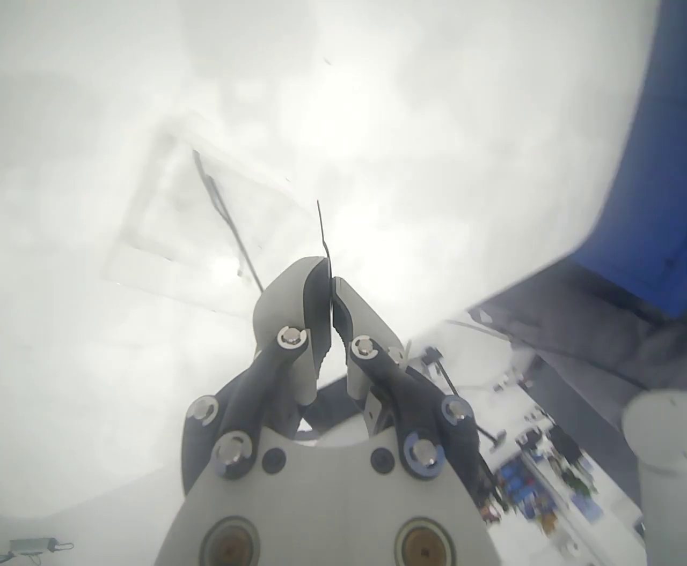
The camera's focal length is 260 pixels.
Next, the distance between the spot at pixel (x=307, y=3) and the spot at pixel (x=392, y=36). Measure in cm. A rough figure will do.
6 cm

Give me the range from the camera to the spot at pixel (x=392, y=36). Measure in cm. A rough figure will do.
16 cm

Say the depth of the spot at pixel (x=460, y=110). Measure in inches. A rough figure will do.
8 in

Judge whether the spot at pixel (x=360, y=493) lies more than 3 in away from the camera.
no

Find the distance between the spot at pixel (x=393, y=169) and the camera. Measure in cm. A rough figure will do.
21 cm

